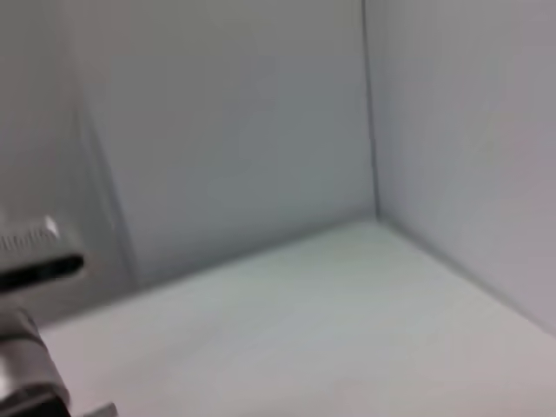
point [208, 82] distance from point [255, 182] (inches) = 6
point [207, 371] distance from point [361, 125] (inches) = 16
point [74, 159] distance from point [125, 29] (inches) = 7
